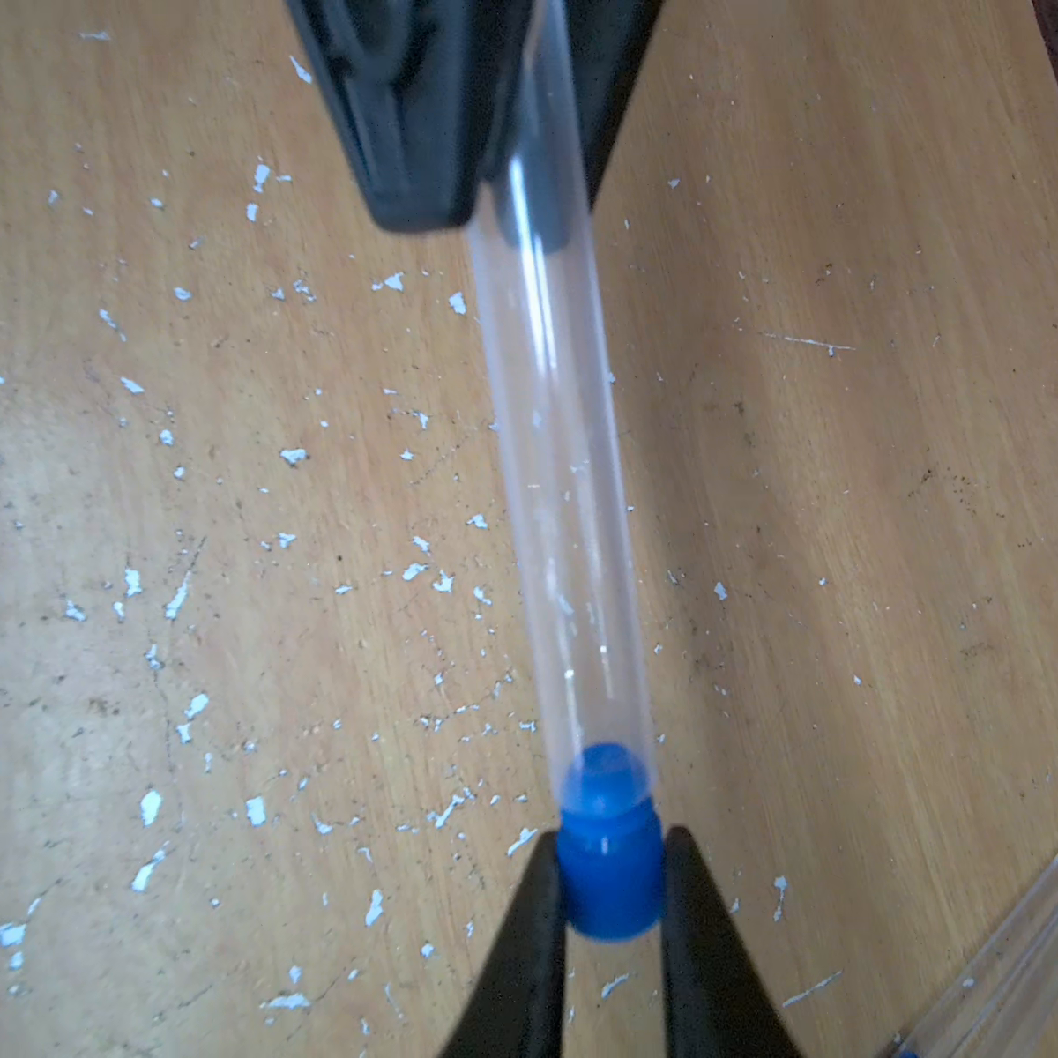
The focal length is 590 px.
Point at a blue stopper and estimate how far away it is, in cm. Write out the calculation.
Location: (609, 881)
Edge pixels: (557, 843), (663, 841)
Apparent span = sqrt((663 - 557)^2 + (843 - 841)^2) = 106 px
True span: about 1.5 cm
Depth = focal length * true span / apparent span = 590 * 1.5 / 106 = 8.3 cm
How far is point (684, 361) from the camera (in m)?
0.28
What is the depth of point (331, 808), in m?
0.20
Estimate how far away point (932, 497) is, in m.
0.32
